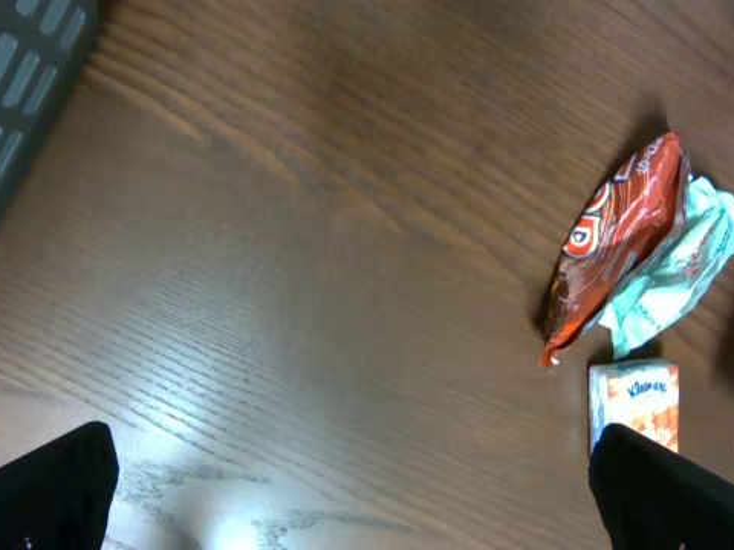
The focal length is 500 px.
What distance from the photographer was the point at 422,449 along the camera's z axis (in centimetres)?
33.8

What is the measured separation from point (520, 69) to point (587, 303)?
6.16 inches

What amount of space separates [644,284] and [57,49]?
34.6cm

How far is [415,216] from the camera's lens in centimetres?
32.3

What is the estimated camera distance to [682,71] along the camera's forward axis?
0.34 m

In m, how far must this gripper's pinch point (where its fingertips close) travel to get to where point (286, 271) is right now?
0.23

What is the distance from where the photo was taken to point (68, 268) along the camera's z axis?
0.964 ft

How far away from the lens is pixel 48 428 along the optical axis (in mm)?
300

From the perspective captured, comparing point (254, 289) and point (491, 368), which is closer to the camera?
point (254, 289)

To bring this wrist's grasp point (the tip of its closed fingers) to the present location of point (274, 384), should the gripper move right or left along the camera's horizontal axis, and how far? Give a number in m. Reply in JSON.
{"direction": "left", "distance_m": 0.056}

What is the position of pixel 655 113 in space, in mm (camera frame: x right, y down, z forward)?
(197, -110, 342)

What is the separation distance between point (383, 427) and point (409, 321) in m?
0.07

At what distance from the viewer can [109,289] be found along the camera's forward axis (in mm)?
299

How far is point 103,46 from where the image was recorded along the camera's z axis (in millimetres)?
286

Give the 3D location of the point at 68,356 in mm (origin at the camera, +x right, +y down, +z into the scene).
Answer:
(-184, 50, 298)

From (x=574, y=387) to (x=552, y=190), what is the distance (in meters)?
0.14

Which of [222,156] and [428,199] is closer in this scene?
[222,156]

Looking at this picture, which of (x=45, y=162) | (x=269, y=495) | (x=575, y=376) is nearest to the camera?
(x=45, y=162)

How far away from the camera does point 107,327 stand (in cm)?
30.0

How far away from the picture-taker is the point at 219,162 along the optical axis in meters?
0.30

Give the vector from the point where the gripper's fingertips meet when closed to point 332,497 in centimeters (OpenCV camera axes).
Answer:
(-1.9, 11.6, 23.7)

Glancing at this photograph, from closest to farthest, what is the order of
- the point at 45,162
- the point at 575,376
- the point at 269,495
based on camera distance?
the point at 45,162, the point at 269,495, the point at 575,376

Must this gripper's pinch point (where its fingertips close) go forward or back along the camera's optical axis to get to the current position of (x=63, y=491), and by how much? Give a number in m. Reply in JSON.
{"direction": "back", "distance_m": 0.018}

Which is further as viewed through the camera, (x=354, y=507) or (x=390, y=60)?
(x=354, y=507)

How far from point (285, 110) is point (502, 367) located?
221 mm

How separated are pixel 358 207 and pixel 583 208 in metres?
0.15

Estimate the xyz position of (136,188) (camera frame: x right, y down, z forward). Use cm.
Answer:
(-13.9, -5.2, 29.6)
